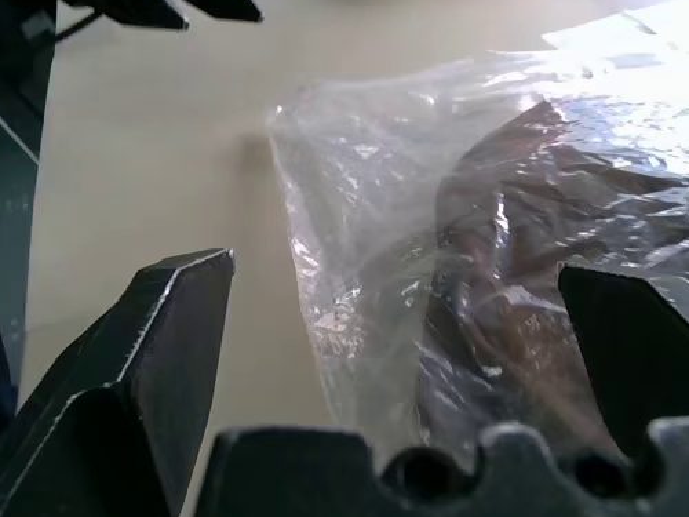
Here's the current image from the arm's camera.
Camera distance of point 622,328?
8.0 cm

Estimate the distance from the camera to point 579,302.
9.3 cm

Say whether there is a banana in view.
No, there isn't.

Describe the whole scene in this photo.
A crinkled, see-through plastic bag with something dark brown inside lies on a pale, plain surface. Black gripper parts frame the view at the left, right and bottom, and bright light glints off the plastic.

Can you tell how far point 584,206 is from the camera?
15.8 cm

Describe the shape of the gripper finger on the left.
It is an angular wedge with straight edges and a blunt tip.

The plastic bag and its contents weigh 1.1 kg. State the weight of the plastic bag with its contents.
1.1 kg

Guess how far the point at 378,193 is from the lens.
23.3 cm

